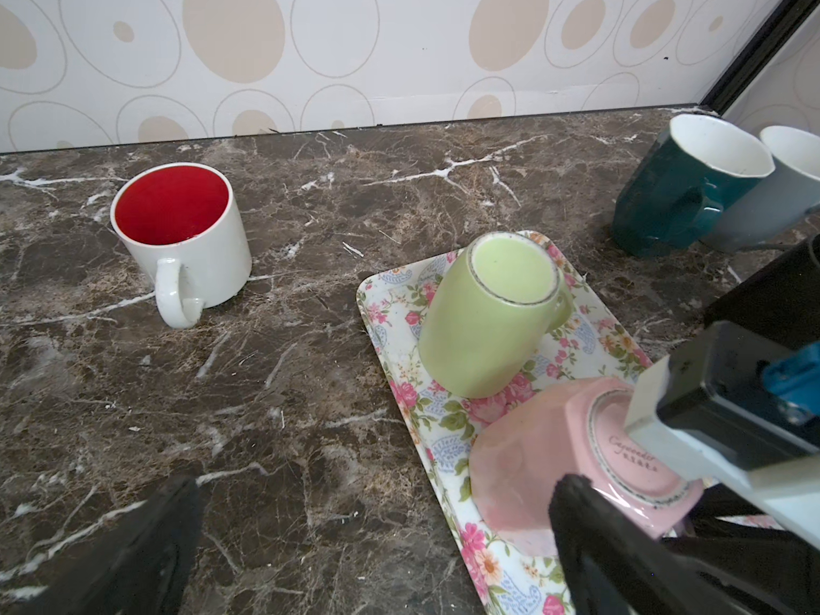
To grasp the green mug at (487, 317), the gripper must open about 7.3 cm.
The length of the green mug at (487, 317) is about 11.8 cm.
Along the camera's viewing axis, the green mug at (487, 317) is 21.5 cm out.
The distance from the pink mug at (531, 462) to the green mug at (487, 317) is 7.5 cm.
